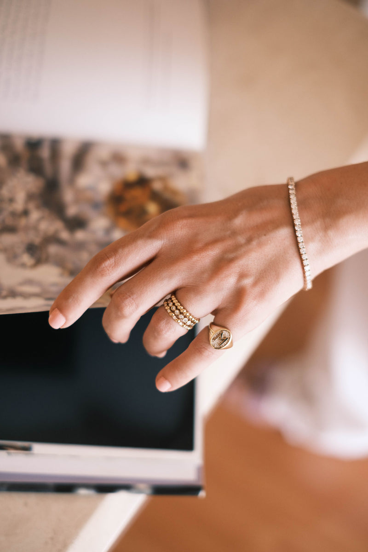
I'd like the distance from the camera to the diamond bracelet link at 299,234. (in metres) 0.248
i need the depth for the gold band ring at 180,313
(in metres) 0.243
Camera-wise, the spot at pixel 121,212 or the spot at pixel 274,245, which is closer? spot at pixel 274,245
The spot at pixel 175,232 is less than 0.13m from camera, true? no
How far into the scene is the spot at pixel 174,454, counting from the camera? (in metres) 0.232
